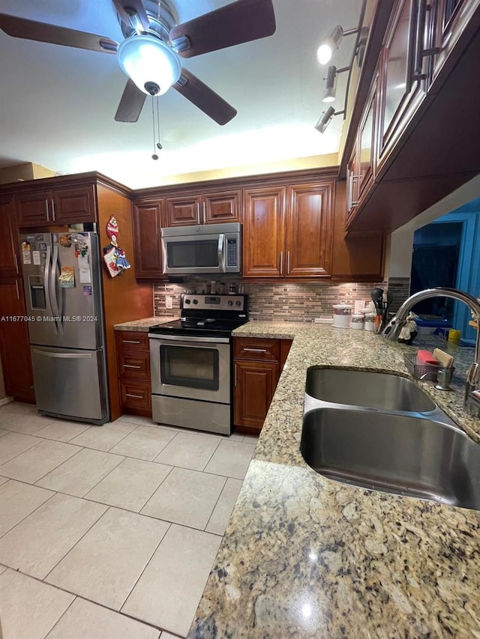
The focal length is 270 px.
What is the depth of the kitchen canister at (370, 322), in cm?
227.0
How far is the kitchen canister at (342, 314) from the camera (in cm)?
241.8
